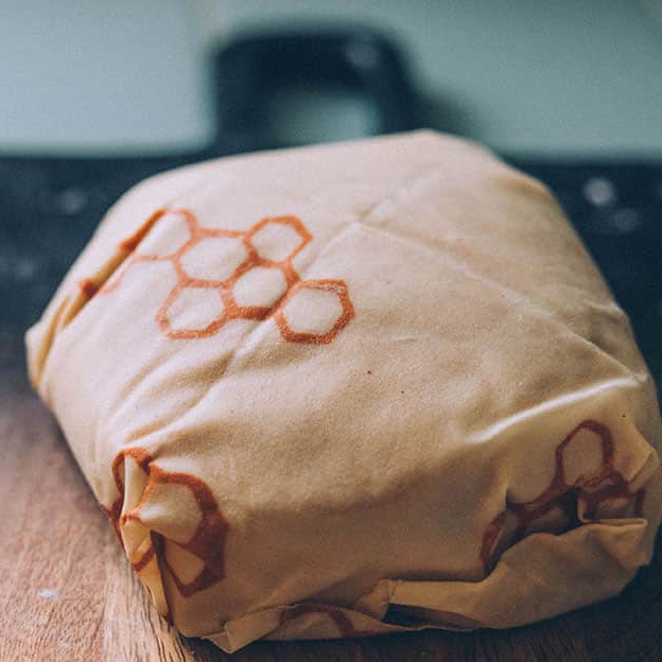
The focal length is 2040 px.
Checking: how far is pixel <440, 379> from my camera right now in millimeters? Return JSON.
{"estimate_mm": 411}
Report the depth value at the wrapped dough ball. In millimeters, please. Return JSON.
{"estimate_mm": 407}
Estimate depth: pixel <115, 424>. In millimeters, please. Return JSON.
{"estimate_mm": 417}
